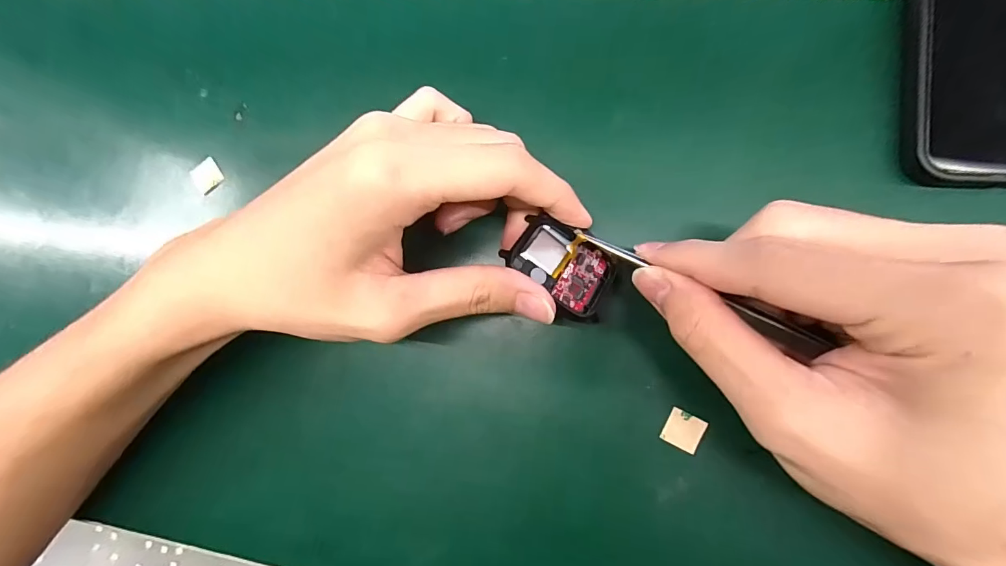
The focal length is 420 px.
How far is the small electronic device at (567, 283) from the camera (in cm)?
18.1
